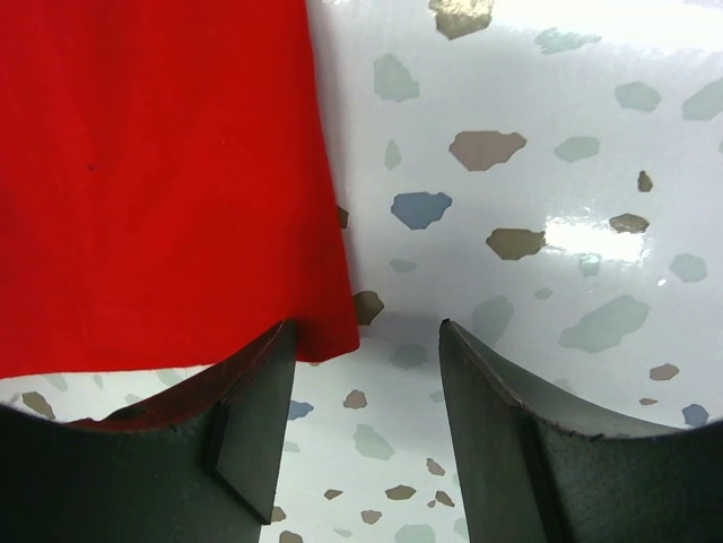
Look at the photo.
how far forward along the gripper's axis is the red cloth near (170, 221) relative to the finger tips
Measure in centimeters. Roughly 3.4 centimeters.
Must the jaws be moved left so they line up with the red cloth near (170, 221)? Yes.
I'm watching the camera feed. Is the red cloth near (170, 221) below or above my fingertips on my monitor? Above.
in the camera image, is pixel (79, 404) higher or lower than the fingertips Lower.
